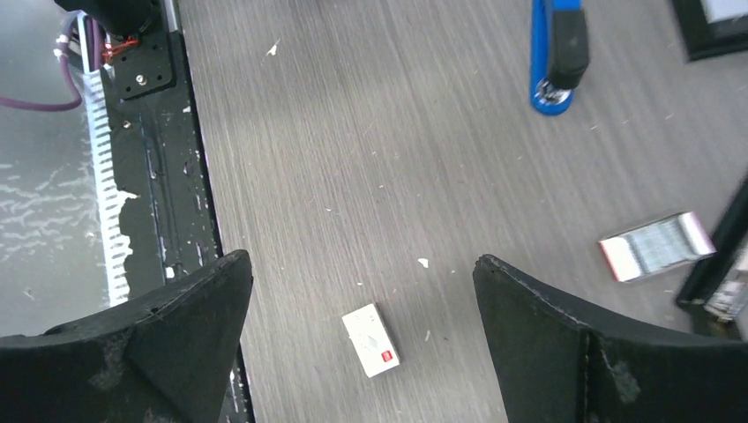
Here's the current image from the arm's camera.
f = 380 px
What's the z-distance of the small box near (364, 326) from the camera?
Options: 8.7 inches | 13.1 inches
13.1 inches
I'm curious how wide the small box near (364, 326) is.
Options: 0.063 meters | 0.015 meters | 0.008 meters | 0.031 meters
0.031 meters
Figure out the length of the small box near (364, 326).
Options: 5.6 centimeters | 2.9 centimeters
5.6 centimeters
